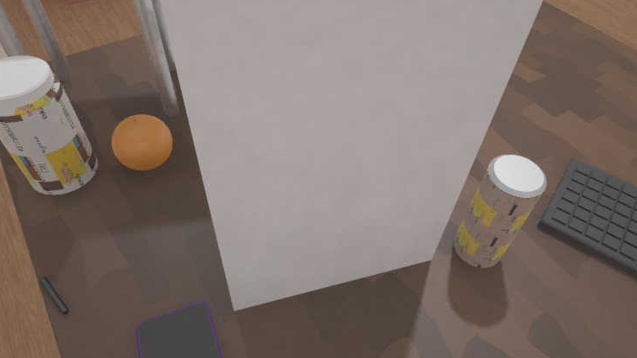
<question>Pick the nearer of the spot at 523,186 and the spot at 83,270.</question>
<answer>the spot at 523,186</answer>
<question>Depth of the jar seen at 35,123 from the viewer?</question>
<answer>46.7 centimetres</answer>
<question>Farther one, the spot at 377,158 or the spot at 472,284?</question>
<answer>the spot at 472,284</answer>
